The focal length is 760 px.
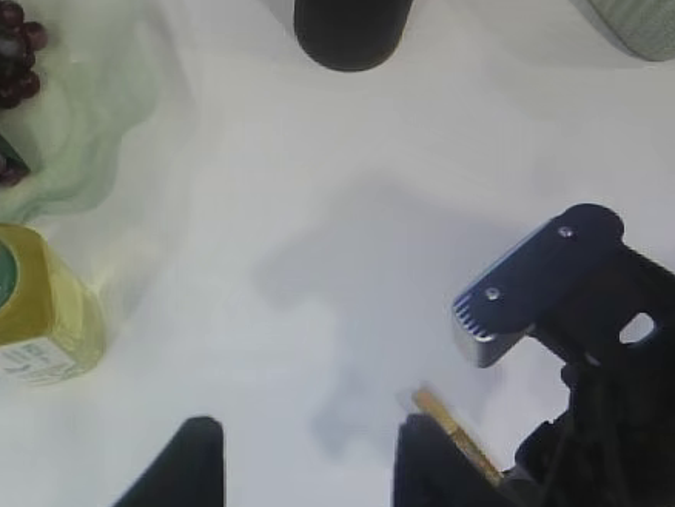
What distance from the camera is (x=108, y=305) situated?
0.480m

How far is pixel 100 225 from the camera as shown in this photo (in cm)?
49.5

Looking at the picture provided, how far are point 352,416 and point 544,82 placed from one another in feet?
0.910

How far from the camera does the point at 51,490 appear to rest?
0.445 m

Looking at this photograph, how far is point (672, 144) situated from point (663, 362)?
0.314 metres

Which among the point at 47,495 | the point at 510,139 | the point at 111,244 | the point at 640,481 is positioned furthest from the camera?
the point at 510,139

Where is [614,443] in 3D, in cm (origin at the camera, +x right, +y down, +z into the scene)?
(10.4, 7.2, 29.5)

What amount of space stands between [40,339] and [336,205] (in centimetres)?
22.5

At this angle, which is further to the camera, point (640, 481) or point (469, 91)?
point (469, 91)

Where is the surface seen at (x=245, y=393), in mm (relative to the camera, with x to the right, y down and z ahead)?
(-58, 88, 473)

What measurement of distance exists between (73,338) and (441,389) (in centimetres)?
22.9

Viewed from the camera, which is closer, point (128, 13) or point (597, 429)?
point (597, 429)

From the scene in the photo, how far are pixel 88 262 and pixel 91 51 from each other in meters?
0.147

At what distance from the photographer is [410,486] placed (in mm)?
104

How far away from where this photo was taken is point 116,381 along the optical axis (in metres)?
0.467

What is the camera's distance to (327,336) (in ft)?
1.602

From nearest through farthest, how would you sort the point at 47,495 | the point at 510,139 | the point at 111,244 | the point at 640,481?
the point at 640,481, the point at 47,495, the point at 111,244, the point at 510,139

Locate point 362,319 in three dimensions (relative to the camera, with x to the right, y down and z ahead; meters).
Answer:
(0.016, 0.043, 0.494)

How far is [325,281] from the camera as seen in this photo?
0.499 metres

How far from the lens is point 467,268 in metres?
0.511

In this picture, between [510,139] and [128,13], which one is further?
[510,139]

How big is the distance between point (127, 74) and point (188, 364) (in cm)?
19.3

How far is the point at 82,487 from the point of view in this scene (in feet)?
1.468
